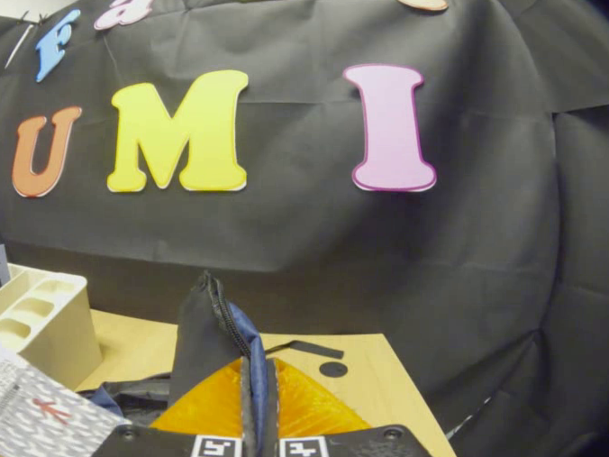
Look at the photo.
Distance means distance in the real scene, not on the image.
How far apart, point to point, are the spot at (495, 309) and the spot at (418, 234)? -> My estimate is 29.3 cm.
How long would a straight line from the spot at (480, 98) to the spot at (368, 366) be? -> My estimate is 67.8 cm.
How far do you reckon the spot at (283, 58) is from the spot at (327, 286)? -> Roughly 57.0 cm.
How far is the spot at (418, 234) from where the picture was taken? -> It's roughly 56.3 cm from the lens.
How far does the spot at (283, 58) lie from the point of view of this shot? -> Its depth is about 55.5 cm.
